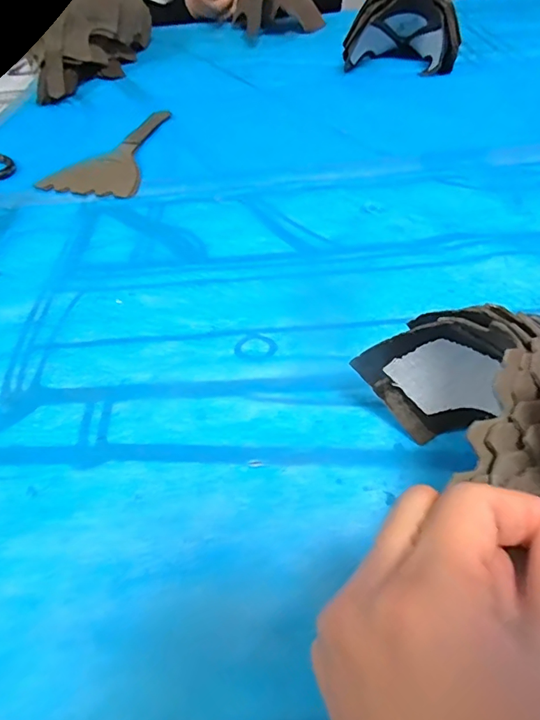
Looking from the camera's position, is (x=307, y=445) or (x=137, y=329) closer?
(x=307, y=445)

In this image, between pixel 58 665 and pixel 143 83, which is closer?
pixel 58 665

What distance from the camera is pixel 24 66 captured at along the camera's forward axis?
0.84m

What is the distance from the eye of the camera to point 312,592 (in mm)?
226

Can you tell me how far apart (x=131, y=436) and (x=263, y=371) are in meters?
0.10

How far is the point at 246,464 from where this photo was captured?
0.915 ft

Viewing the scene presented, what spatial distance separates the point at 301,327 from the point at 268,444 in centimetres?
10.6

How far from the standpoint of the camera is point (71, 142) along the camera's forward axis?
61.9 centimetres

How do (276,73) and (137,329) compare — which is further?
(276,73)

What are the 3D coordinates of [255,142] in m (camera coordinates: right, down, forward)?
(-0.018, -0.259, 0.570)

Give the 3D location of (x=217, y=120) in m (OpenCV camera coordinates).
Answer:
(-0.069, -0.313, 0.625)

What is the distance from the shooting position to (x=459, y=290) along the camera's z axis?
37.4cm

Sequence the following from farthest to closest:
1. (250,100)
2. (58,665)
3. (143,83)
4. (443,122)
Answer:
(143,83), (250,100), (443,122), (58,665)

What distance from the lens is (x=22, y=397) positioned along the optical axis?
0.33 m

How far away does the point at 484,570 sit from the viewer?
127 mm

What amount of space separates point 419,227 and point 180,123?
1.218ft

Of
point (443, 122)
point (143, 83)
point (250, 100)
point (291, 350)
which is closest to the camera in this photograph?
point (291, 350)

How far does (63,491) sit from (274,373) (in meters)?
0.15

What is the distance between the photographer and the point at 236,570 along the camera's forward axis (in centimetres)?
23.4

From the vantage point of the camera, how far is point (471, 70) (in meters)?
0.65

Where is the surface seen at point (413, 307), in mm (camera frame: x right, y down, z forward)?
(109, -40, 365)

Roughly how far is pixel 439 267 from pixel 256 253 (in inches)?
6.12

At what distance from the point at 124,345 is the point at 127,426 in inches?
3.08
